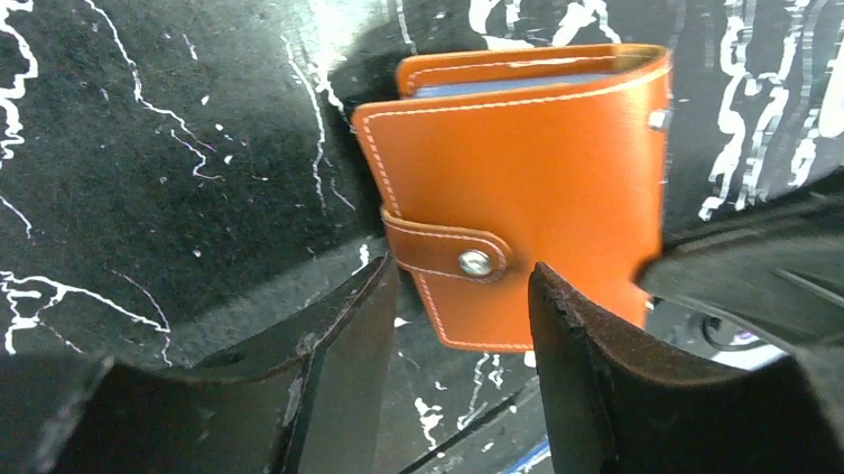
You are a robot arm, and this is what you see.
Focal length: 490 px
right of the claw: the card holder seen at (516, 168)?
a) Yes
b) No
a) Yes
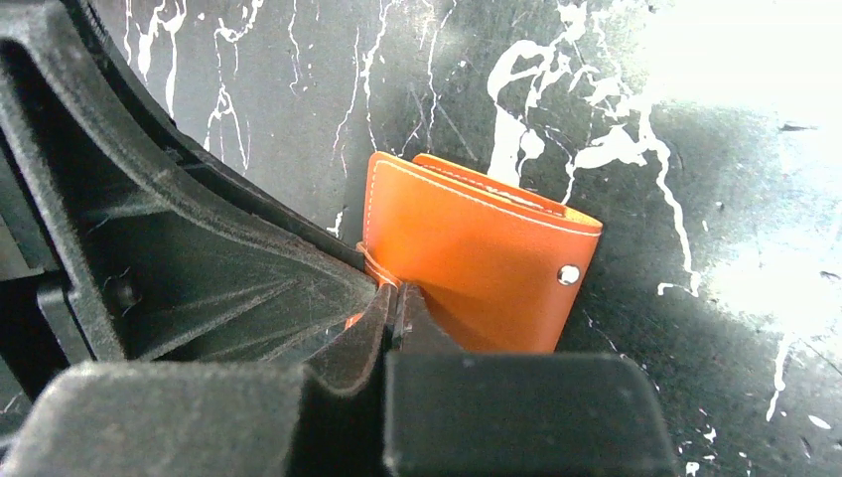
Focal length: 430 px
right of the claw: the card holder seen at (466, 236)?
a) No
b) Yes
b) Yes
